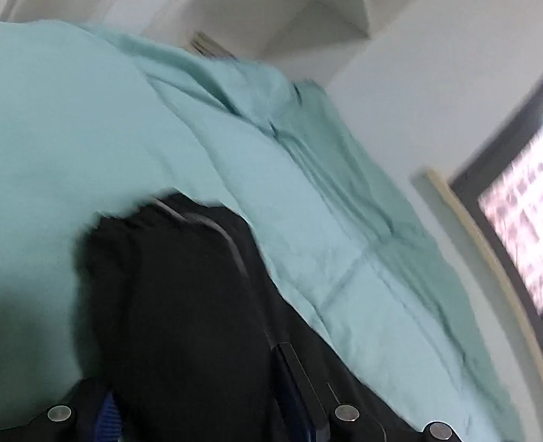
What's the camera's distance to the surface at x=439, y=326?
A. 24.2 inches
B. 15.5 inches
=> A. 24.2 inches
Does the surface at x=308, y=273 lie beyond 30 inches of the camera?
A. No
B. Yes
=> A. No
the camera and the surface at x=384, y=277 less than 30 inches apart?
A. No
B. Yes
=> B. Yes
